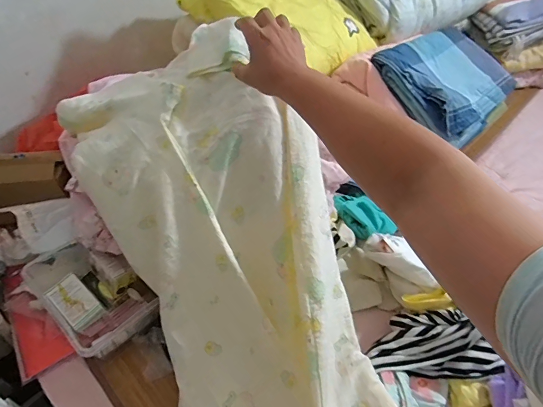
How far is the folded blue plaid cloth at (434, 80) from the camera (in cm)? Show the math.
Opposite edges: (374, 53), (474, 139)
Physical size: about 32.7 cm
Size in the image = sqrt((474 - 374)^2 + (139 - 53)^2) = 132 px
Focal length: about 360 px
Depth = focal length * physical size / size in the image = 360 * 32.7 / 132 = 89.2 cm
